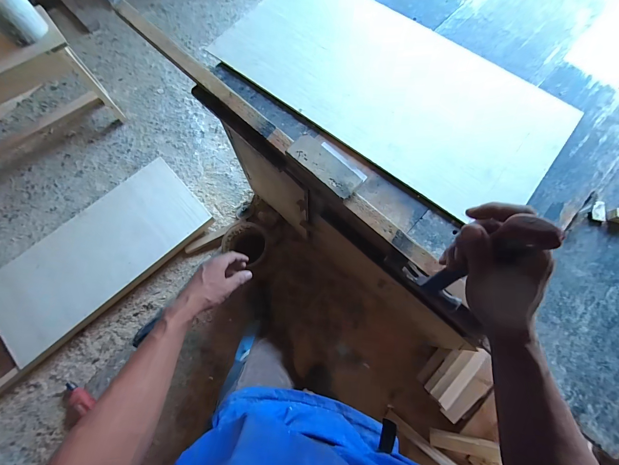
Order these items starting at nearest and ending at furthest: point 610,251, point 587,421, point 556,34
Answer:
point 587,421 < point 610,251 < point 556,34

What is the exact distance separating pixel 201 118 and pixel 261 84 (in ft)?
3.516

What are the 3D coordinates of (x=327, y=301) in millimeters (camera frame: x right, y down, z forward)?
(88, 332, 1382)

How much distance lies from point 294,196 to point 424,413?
3.334 ft

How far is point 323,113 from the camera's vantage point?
810 millimetres

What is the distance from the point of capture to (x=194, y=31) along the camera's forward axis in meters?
1.947

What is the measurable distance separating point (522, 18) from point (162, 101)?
1.808 meters

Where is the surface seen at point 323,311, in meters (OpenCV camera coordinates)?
(0.067, 0.380, 1.375)

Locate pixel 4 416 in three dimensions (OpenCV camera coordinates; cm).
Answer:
(-134.3, 81.0, 126.5)

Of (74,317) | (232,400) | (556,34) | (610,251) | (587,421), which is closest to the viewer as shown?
(232,400)

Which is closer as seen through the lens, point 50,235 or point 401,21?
point 401,21

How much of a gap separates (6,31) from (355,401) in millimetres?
2177

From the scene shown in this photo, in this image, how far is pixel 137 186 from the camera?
1534 millimetres

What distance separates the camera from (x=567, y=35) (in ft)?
2.897

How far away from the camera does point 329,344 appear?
1.354 m

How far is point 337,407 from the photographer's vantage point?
0.559m

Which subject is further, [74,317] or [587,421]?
[74,317]

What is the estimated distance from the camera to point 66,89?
1763 mm

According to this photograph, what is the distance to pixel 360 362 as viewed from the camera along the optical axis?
131.5 centimetres

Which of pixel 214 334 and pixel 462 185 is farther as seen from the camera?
pixel 214 334

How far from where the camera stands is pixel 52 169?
162.6cm

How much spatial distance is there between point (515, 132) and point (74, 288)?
6.160ft

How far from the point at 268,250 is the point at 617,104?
1.320 m
